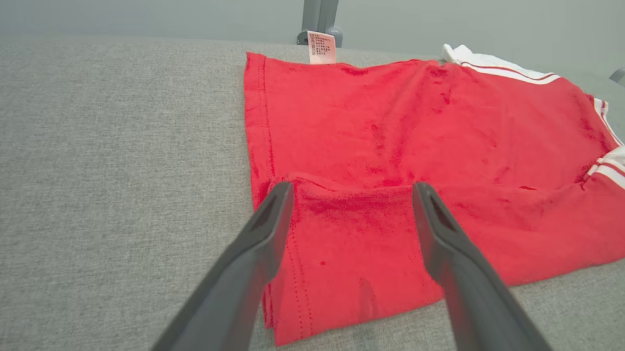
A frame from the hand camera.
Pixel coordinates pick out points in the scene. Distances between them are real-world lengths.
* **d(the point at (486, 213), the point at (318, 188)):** 5 in
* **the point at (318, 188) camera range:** 7 in
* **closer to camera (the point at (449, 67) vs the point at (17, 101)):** the point at (17, 101)
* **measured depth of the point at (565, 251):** 7 in
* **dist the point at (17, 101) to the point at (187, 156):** 5 in
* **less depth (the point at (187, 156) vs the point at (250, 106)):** the point at (187, 156)
